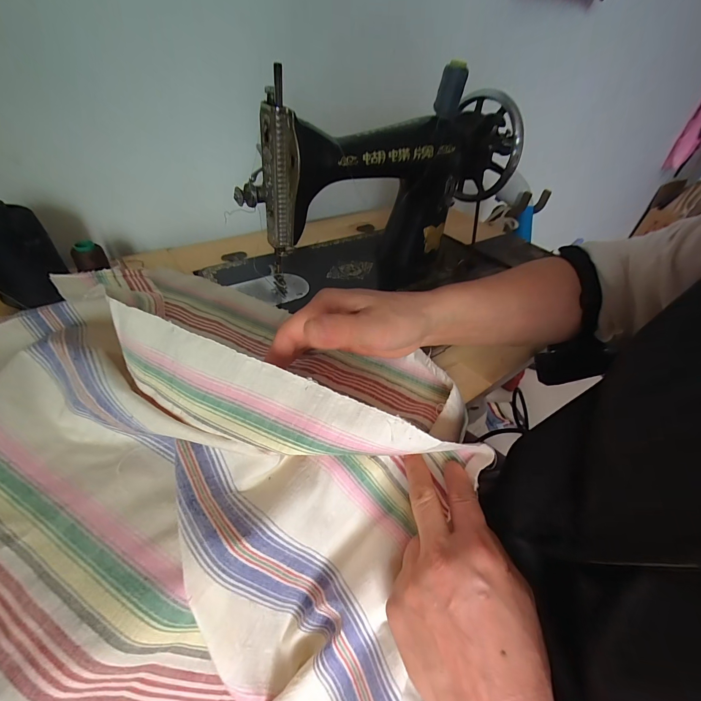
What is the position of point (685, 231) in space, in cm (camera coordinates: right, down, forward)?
(26.3, -9.3, 26.5)

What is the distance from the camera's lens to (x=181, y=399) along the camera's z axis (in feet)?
0.75

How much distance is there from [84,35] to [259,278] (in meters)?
0.32

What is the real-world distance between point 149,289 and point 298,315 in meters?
0.22

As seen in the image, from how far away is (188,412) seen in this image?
0.23 meters

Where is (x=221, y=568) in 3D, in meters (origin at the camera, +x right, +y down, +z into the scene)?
(-0.076, 0.129, 0.200)

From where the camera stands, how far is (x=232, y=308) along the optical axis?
0.40 meters

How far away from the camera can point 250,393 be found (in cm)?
22.6

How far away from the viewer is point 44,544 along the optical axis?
20.6cm

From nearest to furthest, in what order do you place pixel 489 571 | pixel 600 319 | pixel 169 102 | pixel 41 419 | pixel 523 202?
pixel 489 571, pixel 41 419, pixel 600 319, pixel 169 102, pixel 523 202

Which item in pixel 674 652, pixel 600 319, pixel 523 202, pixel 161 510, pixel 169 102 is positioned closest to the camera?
pixel 674 652

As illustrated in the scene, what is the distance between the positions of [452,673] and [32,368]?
35.3cm

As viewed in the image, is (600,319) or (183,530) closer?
(183,530)

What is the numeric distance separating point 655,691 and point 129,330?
32.4 centimetres

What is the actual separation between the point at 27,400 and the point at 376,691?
323 mm

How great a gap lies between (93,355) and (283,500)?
0.18m

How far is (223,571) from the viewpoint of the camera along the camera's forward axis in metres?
0.20

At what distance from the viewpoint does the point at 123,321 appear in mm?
224

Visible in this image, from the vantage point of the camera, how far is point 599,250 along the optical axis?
1.046ft

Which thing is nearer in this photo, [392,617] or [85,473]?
[392,617]

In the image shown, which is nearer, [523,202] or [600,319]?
[600,319]

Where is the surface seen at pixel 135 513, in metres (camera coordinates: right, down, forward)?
(-0.142, 0.108, 0.223)

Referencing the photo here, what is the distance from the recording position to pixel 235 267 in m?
0.47
